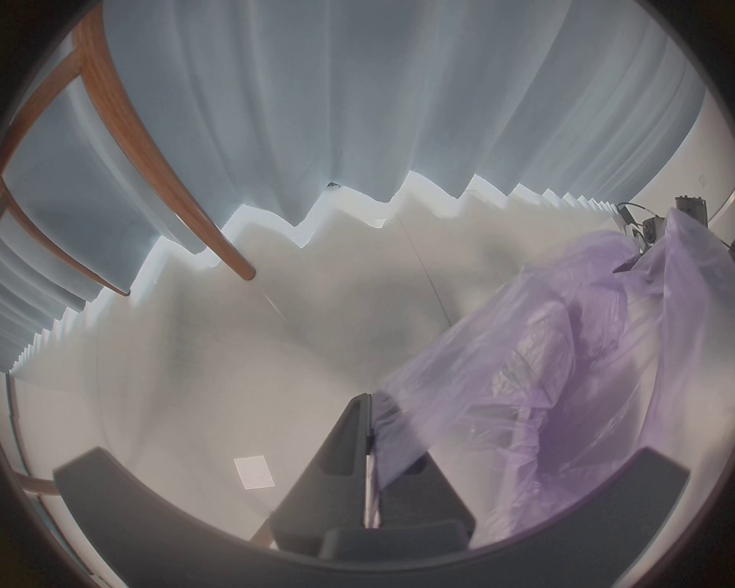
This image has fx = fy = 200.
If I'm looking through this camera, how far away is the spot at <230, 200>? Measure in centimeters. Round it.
31 cm

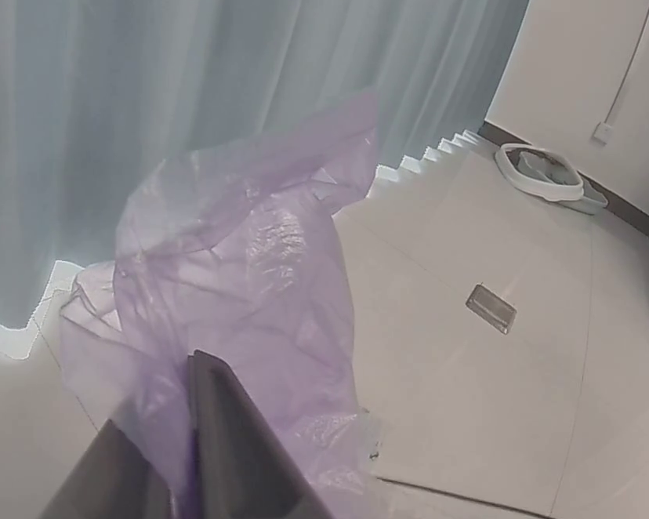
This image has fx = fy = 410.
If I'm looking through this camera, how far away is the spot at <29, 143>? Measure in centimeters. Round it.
36 cm

